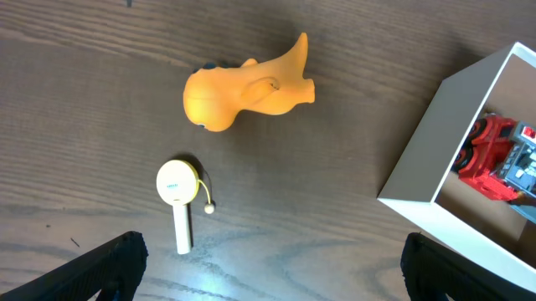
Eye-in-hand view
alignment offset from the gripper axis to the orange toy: 0.005 metres left, 0.013 metres up
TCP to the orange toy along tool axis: 0.188 metres
